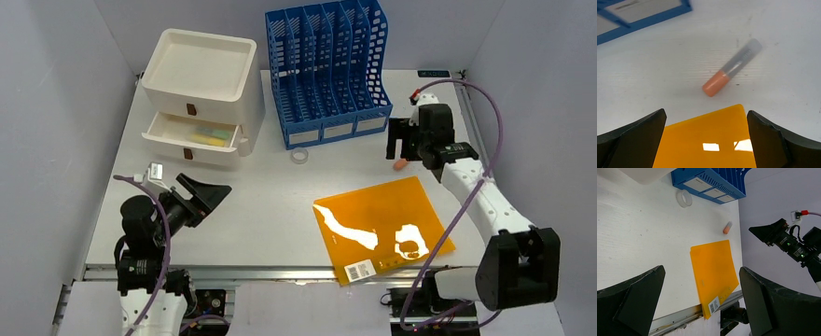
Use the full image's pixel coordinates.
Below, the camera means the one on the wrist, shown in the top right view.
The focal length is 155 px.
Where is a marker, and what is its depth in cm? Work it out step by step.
Pixel: (732, 73)
Endpoints: (705, 93), (759, 41)
Size in the image = sqrt((759 - 705)^2 + (93 - 41)^2) = 75 px
True size: about 12.2 cm
Depth = focal length * true size / size in the image = 155 * 12.2 / 75 = 25.2 cm
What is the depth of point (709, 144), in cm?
27.3
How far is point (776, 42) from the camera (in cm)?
25.0
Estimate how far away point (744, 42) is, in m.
0.253
